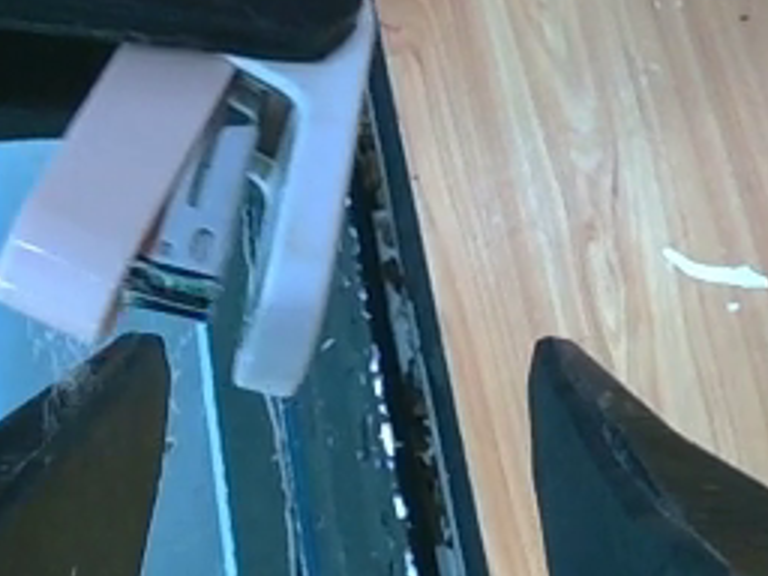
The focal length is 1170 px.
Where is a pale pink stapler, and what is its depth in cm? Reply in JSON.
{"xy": [127, 217], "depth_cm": 15.0}
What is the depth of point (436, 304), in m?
0.381
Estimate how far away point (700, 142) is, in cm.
29.3
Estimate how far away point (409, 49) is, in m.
0.406
